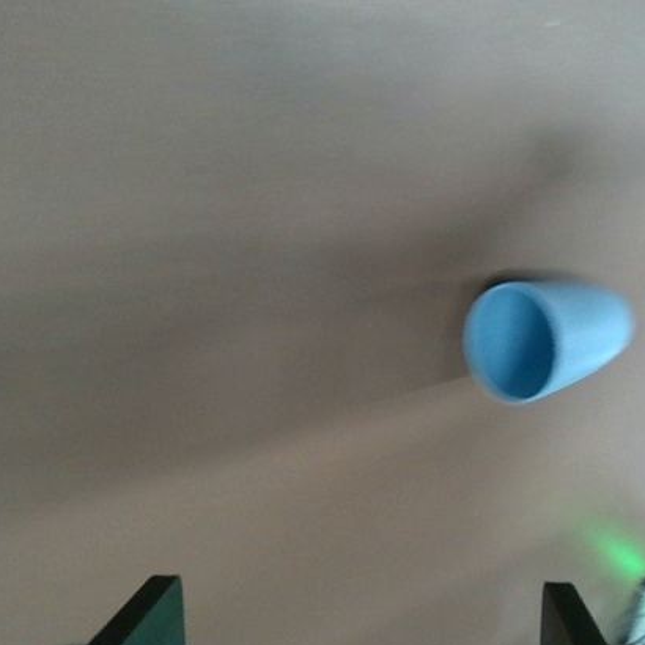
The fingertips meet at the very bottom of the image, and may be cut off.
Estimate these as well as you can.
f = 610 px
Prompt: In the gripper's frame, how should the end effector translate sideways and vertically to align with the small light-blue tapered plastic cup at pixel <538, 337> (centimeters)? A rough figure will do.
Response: right: 11 centimeters; up: 7 centimeters

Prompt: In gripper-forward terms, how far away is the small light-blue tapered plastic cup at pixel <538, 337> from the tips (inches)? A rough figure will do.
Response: approximately 11 inches

